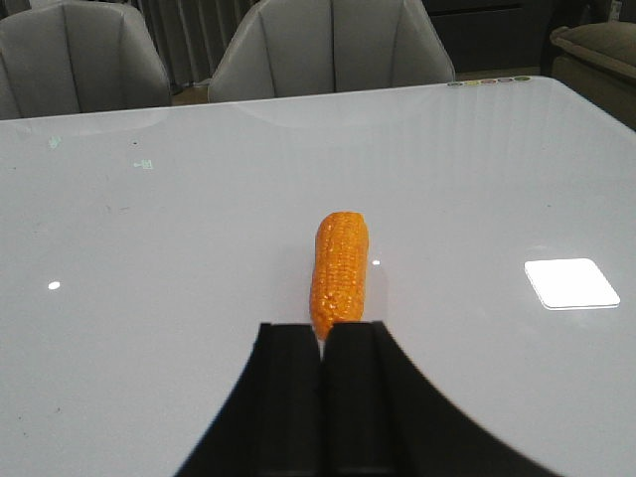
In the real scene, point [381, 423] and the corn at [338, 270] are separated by 10.6 in, point to point.
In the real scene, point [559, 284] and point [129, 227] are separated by 16.1 in, point to point.
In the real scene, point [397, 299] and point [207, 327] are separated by 5.8 in, point to point.
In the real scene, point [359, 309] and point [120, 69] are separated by 38.2 in, point to point.
